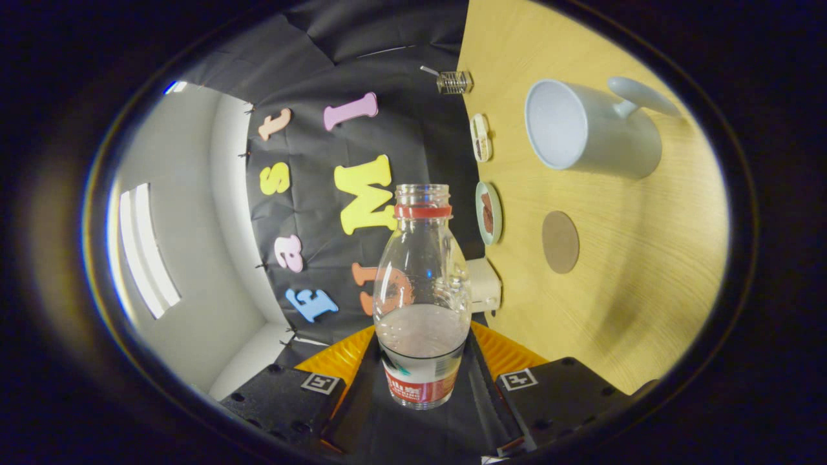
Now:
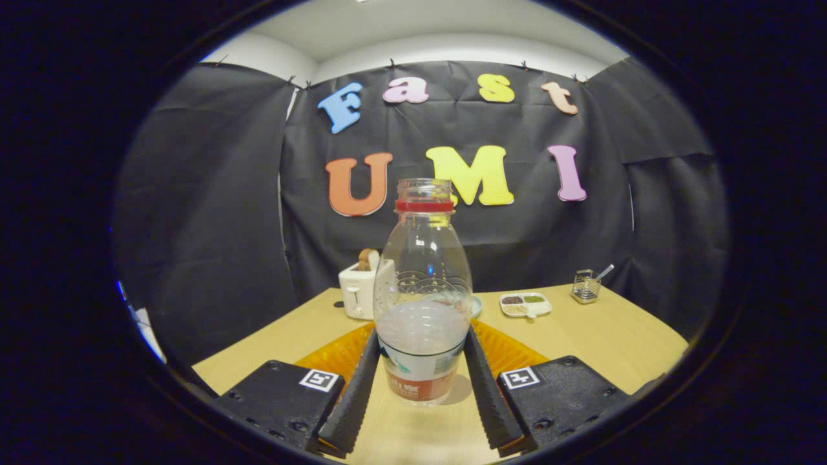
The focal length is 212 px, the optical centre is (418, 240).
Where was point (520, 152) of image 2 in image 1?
hidden
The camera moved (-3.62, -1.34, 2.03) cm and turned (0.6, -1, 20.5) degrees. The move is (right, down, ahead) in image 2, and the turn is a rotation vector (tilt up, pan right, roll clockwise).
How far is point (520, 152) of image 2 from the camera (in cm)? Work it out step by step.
Same point in image 1: hidden, so can't triangulate
Estimated depth ≈ 62.2 cm
